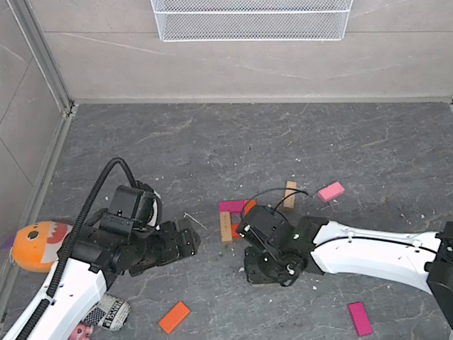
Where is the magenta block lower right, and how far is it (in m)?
(363, 327), 0.830 m
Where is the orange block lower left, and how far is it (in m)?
(179, 311), 0.840 m
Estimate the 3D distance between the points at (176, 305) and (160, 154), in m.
0.407
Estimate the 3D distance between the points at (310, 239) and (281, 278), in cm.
17.1
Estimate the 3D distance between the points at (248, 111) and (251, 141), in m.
0.110
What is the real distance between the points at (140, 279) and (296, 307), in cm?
33.7
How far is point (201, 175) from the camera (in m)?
1.067
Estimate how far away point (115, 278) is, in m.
0.565
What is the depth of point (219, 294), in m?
0.874
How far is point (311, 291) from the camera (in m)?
0.878
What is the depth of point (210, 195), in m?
1.031
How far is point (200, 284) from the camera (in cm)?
88.8
